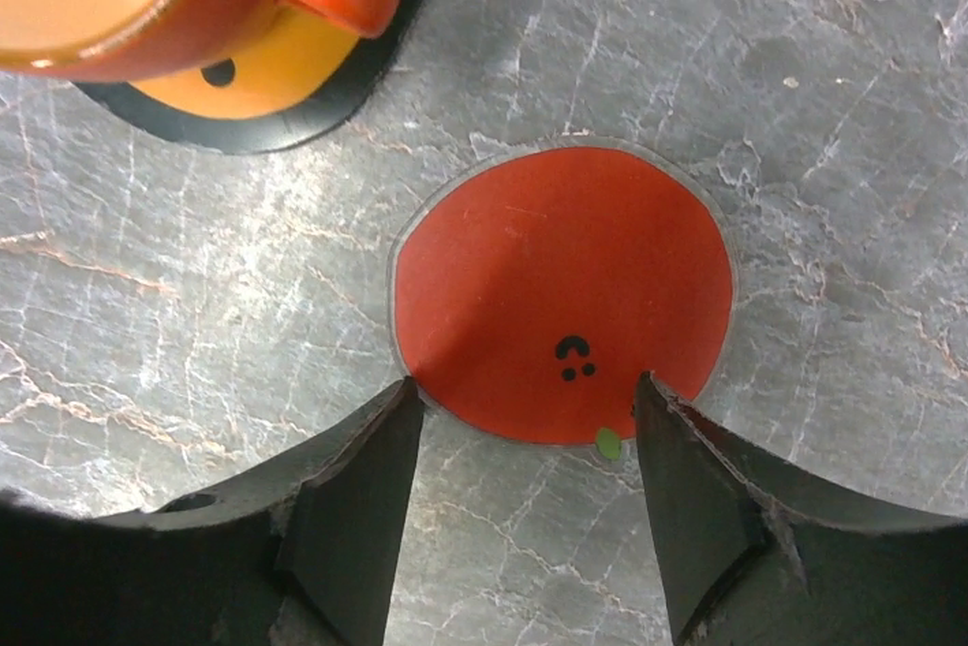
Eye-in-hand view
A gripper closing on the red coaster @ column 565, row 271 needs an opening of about 3.4 inches.
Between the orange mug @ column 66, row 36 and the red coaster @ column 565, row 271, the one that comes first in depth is the orange mug.
